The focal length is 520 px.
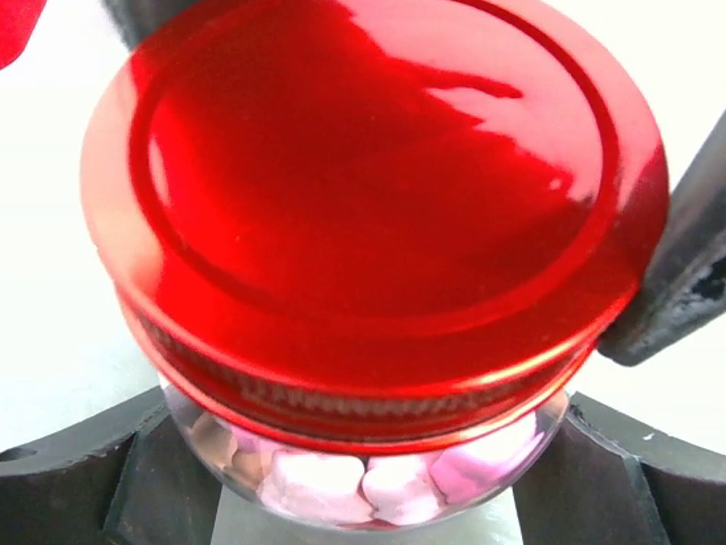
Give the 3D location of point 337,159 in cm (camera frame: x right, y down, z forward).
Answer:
(-0.3, -1.2, 5.6)

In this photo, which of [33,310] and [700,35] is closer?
[33,310]

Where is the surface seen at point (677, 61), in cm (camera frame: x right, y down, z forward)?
(15.4, -10.3, 25.5)

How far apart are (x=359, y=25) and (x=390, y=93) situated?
11 mm

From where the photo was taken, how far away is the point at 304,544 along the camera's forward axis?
0.15m

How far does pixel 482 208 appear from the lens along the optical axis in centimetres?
5.4

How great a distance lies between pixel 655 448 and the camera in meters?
0.07

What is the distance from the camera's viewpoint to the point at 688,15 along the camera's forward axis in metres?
0.27

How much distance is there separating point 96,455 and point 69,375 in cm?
12.6

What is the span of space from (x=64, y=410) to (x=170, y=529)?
10.2 centimetres

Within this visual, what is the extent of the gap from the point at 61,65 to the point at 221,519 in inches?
9.03

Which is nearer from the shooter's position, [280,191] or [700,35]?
[280,191]

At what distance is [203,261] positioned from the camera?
5.1 cm

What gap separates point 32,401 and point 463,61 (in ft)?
0.60

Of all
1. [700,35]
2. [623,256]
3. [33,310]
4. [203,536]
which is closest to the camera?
[623,256]

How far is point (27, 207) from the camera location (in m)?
0.21

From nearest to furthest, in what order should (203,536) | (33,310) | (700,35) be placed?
(203,536) → (33,310) → (700,35)

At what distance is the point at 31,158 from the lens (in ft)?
0.75

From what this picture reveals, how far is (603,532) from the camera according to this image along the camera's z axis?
7.7 cm

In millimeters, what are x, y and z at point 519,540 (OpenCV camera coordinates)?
(48, 81, 154)

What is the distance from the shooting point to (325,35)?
0.06 metres

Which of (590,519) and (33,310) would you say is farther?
(33,310)
